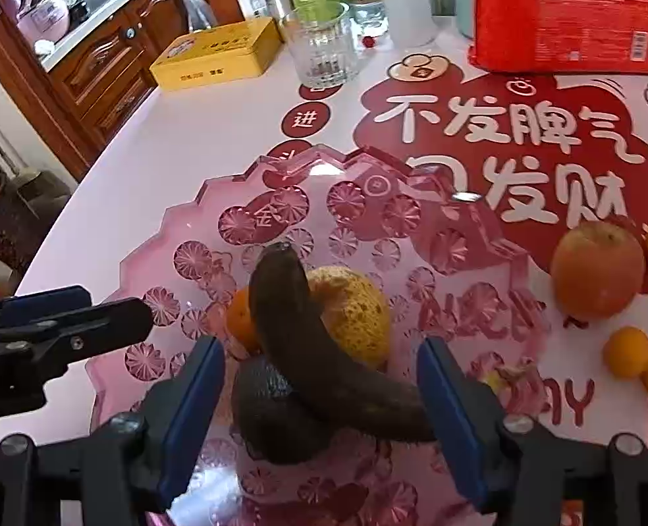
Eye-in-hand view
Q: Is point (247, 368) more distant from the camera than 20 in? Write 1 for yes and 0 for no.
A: 0
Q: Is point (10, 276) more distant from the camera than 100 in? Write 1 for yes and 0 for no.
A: 0
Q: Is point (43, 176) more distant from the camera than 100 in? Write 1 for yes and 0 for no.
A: 0
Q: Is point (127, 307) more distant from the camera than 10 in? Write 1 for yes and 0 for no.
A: 0
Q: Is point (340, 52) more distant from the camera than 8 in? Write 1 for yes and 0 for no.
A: 1
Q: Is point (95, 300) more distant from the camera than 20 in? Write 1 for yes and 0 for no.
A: 0
